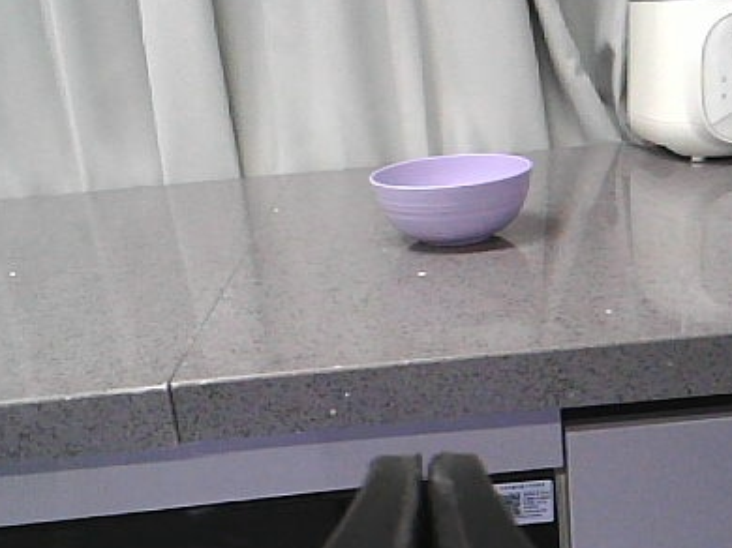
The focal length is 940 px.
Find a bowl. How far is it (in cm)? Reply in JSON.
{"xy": [447, 199], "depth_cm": 71.7}
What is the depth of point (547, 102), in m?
1.162
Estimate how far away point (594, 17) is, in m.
1.150
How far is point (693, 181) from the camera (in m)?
0.917
